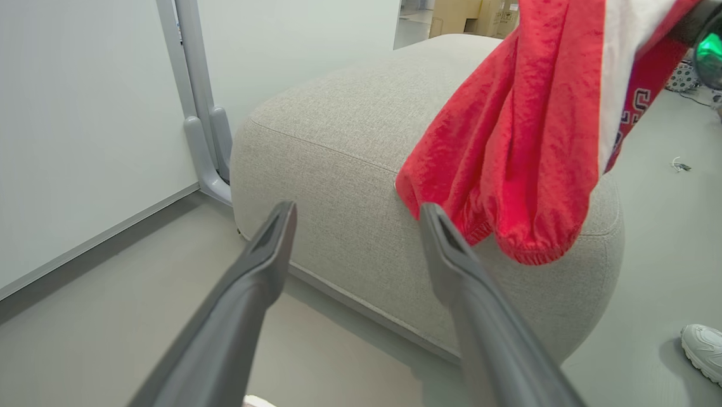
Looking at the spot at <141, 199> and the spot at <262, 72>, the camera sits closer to the spot at <141, 199>.
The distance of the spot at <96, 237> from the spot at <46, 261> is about 0.08 m.
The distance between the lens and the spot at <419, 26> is 3.41 m.
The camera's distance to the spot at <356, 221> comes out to 0.39 m.
